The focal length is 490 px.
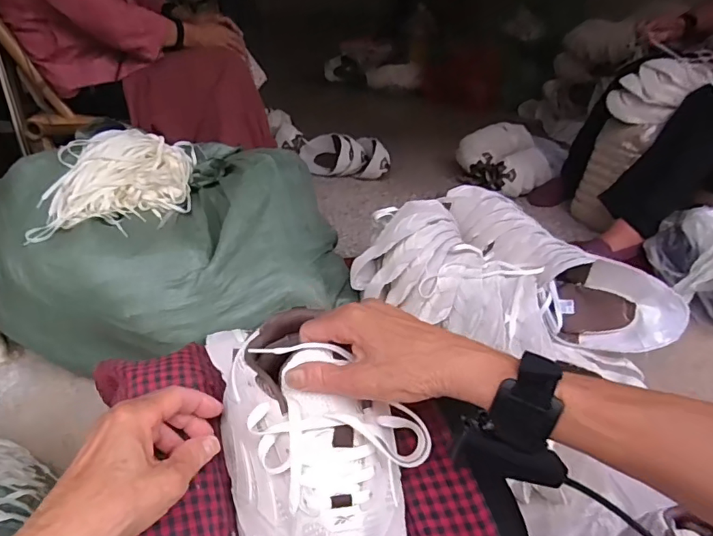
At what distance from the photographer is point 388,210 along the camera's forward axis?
3.083 ft

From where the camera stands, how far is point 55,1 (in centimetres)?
104.9

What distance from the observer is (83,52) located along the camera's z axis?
1.129m

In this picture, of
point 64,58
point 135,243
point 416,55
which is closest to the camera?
point 135,243

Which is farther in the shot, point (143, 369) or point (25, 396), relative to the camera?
point (25, 396)

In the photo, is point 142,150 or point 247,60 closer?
point 142,150

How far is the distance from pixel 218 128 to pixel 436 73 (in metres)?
1.525

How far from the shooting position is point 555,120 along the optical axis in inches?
90.75

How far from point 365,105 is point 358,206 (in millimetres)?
1154

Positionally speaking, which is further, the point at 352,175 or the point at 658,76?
the point at 352,175

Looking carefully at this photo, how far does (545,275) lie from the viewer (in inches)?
35.14

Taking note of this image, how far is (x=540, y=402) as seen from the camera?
0.978ft

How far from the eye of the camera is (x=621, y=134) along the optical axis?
1354 millimetres

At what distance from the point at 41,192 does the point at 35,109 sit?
0.542 meters

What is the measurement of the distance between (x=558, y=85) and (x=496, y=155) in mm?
927

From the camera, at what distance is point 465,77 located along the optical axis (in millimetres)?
2257

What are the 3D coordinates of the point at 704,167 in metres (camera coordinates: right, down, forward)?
(0.885, -0.253, 1.389)

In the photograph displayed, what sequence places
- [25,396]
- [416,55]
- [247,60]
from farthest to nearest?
1. [416,55]
2. [247,60]
3. [25,396]

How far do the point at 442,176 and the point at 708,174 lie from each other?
2.279 feet

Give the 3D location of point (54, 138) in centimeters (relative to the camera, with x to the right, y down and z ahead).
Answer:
(-78.1, -33.5, 120.1)

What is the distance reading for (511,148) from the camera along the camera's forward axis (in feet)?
5.352

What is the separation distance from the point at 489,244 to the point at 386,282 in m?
0.223

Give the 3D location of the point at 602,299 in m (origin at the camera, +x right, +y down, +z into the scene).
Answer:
(0.433, 0.058, 0.931)
